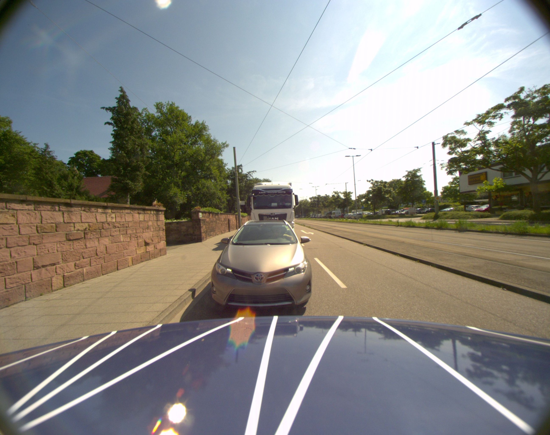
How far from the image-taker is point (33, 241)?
374cm

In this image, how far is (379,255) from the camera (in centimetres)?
789

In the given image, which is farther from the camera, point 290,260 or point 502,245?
point 502,245

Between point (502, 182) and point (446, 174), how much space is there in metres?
12.0

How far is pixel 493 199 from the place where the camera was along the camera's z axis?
27.2 metres

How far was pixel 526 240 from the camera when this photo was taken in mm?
8424

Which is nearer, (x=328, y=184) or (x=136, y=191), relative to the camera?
(x=136, y=191)

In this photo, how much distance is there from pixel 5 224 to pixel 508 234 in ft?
55.8

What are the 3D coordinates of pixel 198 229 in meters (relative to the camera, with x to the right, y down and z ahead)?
(-5.04, 0.65, 12.49)

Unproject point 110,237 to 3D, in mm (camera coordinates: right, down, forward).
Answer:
(-4702, 500, 5490)

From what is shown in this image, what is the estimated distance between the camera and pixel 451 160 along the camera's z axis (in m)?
18.7

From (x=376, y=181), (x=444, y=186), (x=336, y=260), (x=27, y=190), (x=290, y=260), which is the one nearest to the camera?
(x=290, y=260)

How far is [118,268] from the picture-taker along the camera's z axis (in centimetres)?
566

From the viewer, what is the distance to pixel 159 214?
788 centimetres

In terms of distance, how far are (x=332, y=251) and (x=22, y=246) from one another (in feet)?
29.7

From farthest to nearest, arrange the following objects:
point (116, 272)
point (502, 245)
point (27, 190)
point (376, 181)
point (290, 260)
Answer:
point (376, 181)
point (27, 190)
point (502, 245)
point (116, 272)
point (290, 260)

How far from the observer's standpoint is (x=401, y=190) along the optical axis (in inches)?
1725

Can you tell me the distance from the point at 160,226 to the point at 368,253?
8.83m

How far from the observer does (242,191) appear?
127 ft

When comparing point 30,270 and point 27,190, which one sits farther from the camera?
point 27,190

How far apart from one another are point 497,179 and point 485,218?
687 cm

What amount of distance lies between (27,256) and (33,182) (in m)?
34.8

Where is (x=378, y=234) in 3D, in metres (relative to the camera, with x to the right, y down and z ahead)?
(7.55, 1.07, 14.26)
